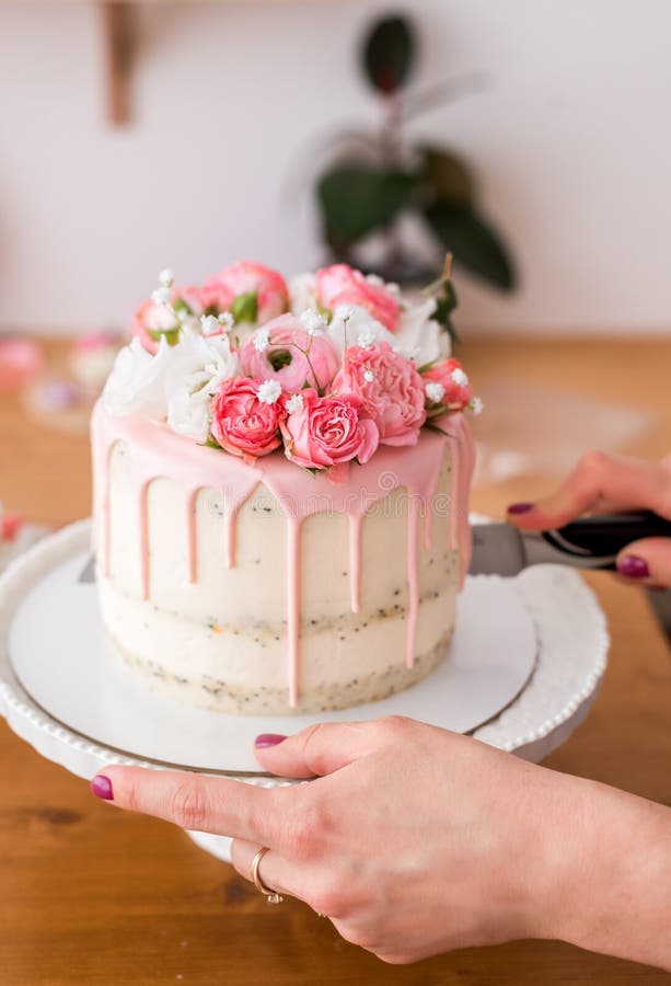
The flower decoration on cake @ (293, 364) has a depth from the camera of 697 mm.
In camera coordinates, point (431, 597) has a depth of 751 mm.
Looking through the camera, the cake @ (282, 489) is about 692 mm away.
The segment joining the cake @ (282, 489) and point (494, 723) has a length of 144 mm.
The depth of point (494, 723) is 734 mm.
Point (195, 681) has a depth from the camera of 742 mm.
The depth of point (239, 611) is 719 mm.
